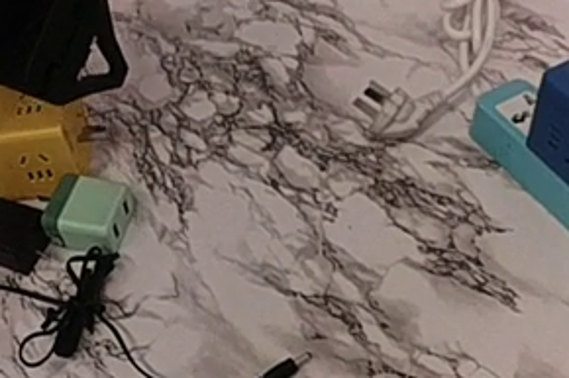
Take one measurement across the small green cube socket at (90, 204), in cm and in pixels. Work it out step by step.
Real span ≈ 4.6 cm
Endpoints: (77, 252), (98, 178)
Span in the image = √((98 − 77)² + (252 − 178)²) = 77 px
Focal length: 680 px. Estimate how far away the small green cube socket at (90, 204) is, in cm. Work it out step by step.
Depth = focal length × real span / span in the image = 680 × 4.6 / 77 = 40.6 cm
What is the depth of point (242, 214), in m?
0.412
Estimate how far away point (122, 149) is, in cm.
44.5
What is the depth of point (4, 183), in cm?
39.6
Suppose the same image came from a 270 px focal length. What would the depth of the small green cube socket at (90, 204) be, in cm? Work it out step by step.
Depth = focal length × real span / span in the image = 270 × 4.6 / 77 = 16.1 cm
